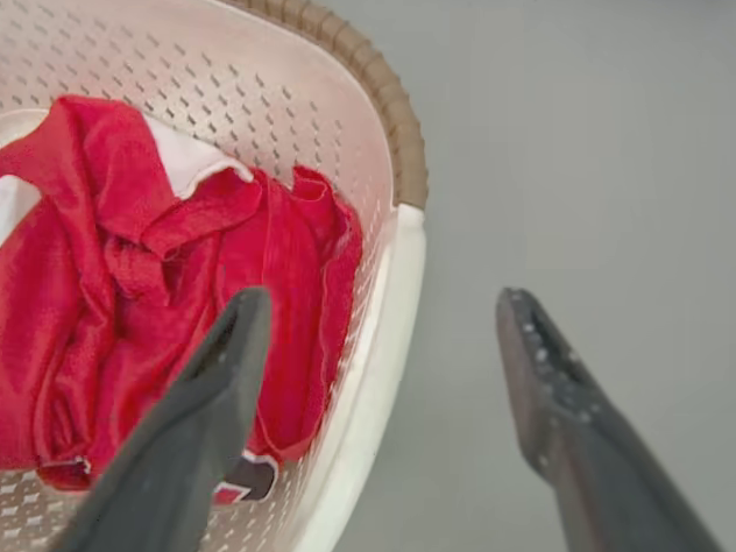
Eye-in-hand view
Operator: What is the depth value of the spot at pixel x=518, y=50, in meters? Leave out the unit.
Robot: 0.383
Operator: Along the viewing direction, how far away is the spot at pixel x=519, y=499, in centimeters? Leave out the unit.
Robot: 32.3
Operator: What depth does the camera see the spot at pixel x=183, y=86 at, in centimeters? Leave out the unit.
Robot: 27.7
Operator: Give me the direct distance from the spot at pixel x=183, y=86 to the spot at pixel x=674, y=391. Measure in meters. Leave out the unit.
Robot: 0.322
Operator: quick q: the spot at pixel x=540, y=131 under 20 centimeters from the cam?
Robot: No.
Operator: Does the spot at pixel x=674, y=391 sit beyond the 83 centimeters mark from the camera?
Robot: No.
